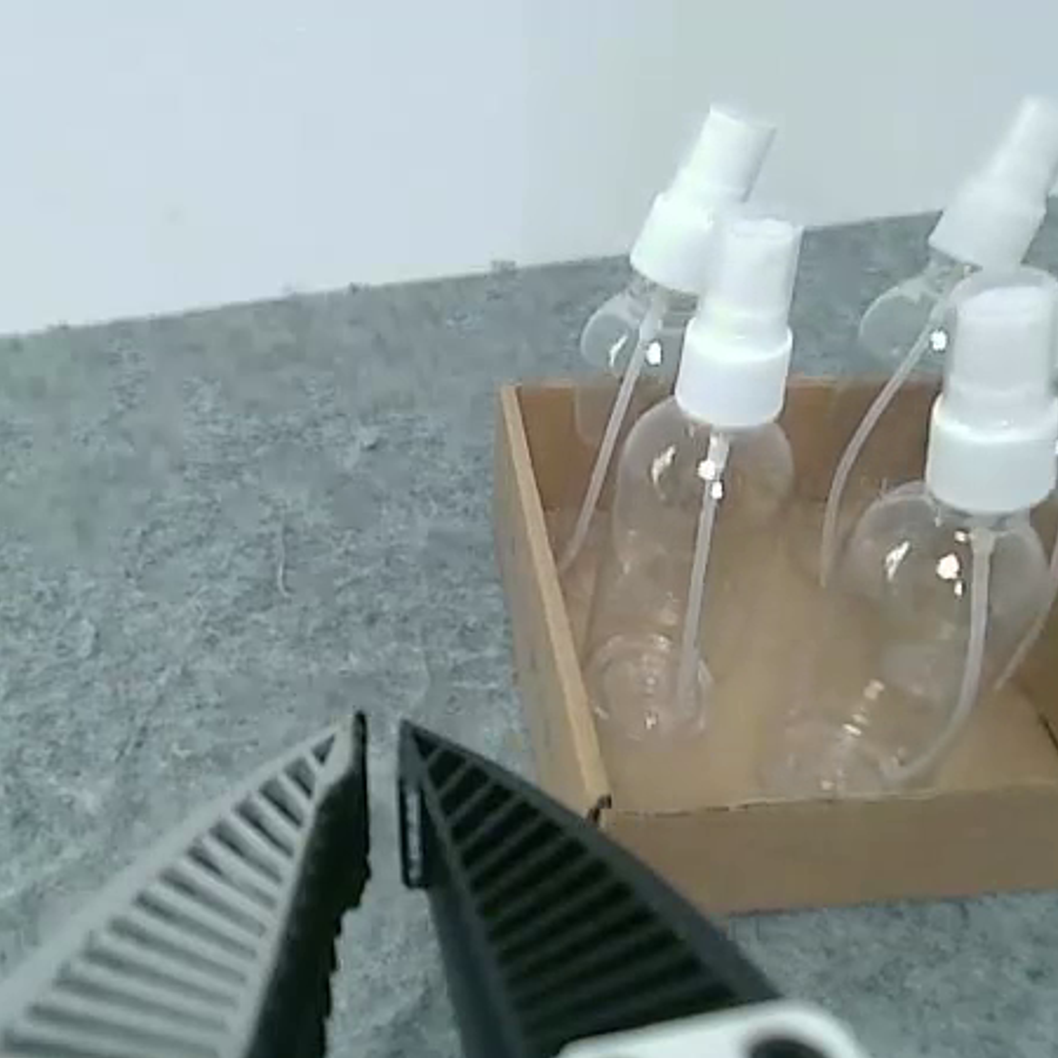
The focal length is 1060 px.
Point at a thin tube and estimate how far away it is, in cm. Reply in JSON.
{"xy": [654, 316], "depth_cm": 26.9}
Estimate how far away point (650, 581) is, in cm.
27.6
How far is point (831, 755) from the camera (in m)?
0.29
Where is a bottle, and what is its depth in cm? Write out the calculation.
Location: (706, 464)
Edge pixels: (619, 465), (787, 498)
Span in the image = sqrt((787 - 619)**2 + (498 - 465)**2) = 171 px
Physical span ~ 4.0 cm
Distance from the camera = focal length * physical span / span in the image = 1060 * 4.0 / 171 = 24.8 cm
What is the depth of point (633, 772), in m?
0.29
